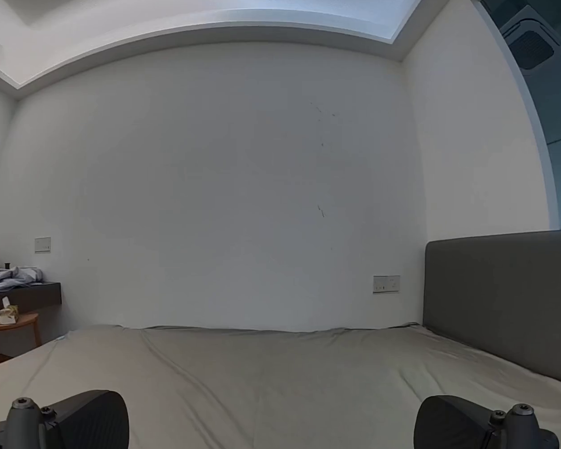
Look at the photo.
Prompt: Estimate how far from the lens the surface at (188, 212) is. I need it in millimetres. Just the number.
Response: 1331

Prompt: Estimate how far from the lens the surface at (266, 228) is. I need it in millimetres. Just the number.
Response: 1350

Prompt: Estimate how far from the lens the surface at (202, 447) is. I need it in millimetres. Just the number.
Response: 363

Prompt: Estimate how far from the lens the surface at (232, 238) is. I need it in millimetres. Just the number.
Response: 1330

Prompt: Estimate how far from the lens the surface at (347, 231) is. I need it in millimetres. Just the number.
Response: 1381

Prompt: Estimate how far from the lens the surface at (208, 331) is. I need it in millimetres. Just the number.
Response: 1233

